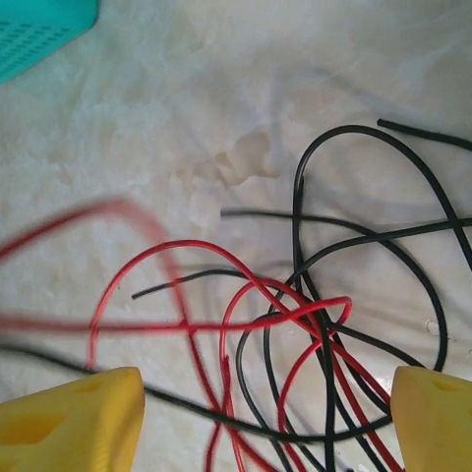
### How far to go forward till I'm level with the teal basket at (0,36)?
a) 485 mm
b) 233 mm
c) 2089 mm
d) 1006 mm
b)

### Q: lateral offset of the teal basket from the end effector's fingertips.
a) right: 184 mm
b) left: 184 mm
b)

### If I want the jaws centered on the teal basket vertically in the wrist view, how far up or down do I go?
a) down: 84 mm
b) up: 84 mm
b)

